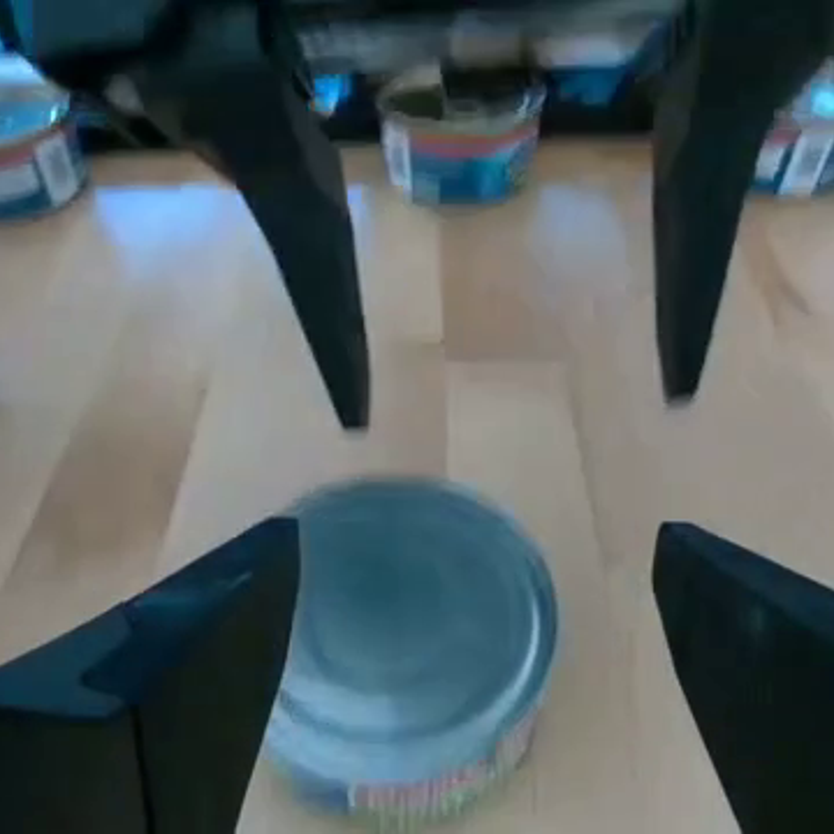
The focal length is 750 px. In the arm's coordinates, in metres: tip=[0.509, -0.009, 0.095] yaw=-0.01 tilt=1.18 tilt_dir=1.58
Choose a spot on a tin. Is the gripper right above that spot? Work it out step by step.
Tin: pixel (415, 638)
Going straight down, the gripper lands at: (473, 762)
Gap right in the picture ≈ -0.012 m
Gap up in the picture ≈ 0.026 m
Picture right, in the arm's axes = (cos(yaw), sin(yaw)) = (cos(-0.01), sin(-0.01)) = (1.000, -0.010)
Picture up, in the arm's axes = (-sin(yaw), cos(yaw)) = (0.010, 1.000)
Move = gap right × picture right + gap up × picture up = -0.012 × (1.000, -0.010) + 0.026 × (0.010, 1.000) = (-0.012, 0.026) m
Target = tip + move = (0.509, -0.009) + (-0.012, 0.026) = (0.497, 0.017) m
Length of the move = √((-0.012)² + 0.026²) = 0.029 m
Lined up (within 0.02 m)? 0.029 ≥ 0.02, so no
